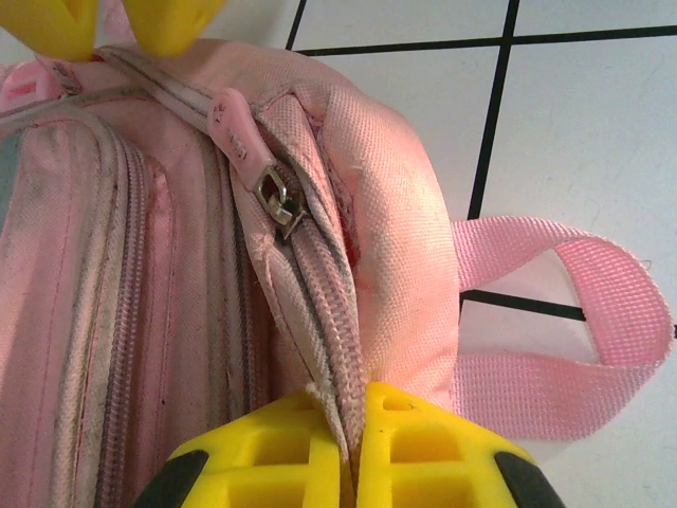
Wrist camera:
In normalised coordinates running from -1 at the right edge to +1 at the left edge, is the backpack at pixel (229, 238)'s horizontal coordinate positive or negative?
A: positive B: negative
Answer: A
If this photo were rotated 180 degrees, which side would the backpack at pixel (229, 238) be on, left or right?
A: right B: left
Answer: A
